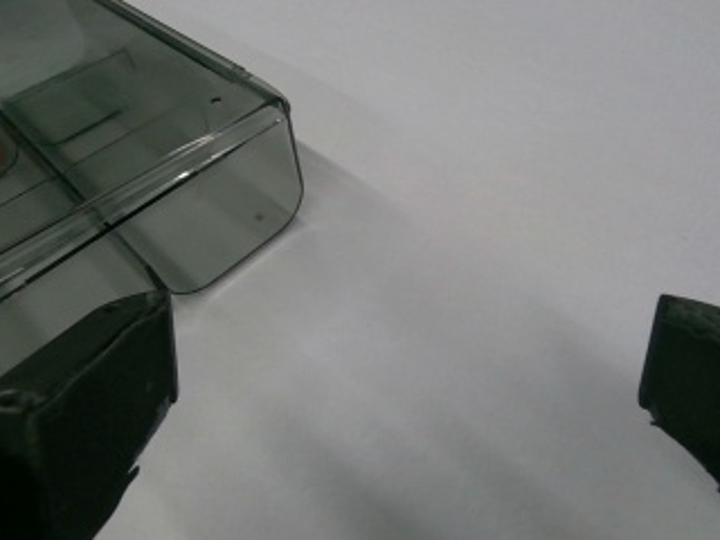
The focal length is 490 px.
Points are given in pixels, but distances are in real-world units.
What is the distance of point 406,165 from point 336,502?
12.3cm

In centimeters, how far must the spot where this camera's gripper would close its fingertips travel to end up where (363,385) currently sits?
3.7

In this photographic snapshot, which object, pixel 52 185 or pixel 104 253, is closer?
pixel 104 253

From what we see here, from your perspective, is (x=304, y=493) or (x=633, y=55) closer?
(x=304, y=493)

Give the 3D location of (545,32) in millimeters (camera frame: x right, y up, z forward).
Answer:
(90, 116, 238)

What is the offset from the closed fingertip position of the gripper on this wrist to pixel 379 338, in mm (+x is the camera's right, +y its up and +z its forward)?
(-2, -12, 36)

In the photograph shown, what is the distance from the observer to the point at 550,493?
0.118 meters

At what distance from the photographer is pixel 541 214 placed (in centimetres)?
17.1

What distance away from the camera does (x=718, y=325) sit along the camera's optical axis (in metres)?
0.074

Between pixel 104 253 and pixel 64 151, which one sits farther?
pixel 64 151

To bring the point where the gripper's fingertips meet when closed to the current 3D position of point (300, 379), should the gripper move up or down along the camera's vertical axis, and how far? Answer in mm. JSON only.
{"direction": "down", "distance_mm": 23}

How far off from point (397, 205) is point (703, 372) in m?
0.118

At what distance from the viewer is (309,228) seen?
6.94 inches

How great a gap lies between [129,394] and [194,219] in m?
0.079

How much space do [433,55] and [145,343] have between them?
0.206 metres

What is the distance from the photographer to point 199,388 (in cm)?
14.3

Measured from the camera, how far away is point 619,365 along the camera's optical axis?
0.136 meters

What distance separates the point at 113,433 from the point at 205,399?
75 millimetres

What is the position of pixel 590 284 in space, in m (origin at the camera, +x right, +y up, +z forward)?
(0.072, -0.005, 0.152)

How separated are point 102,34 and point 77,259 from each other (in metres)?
0.156

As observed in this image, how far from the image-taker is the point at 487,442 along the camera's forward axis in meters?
0.127

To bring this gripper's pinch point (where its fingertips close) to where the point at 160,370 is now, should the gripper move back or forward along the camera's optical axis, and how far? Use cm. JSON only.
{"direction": "back", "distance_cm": 3.2}

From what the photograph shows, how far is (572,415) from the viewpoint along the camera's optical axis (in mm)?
129

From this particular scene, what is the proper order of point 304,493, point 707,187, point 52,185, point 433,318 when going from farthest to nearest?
point 52,185 → point 707,187 → point 433,318 → point 304,493

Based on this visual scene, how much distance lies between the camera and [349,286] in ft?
0.525

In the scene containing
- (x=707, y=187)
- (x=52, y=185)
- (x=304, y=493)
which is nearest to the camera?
(x=304, y=493)

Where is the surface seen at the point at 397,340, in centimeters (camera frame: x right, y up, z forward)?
(1.1, -2.1, 14.7)
